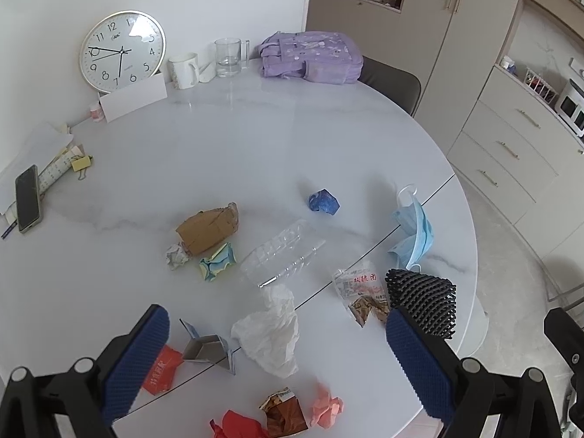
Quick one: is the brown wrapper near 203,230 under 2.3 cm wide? No.
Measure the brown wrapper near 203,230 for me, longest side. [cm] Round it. My estimate is 9 cm.
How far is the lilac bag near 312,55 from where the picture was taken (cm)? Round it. It's 69 cm away.
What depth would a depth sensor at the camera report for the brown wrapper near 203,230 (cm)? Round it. Roughly 37 cm from the viewpoint.
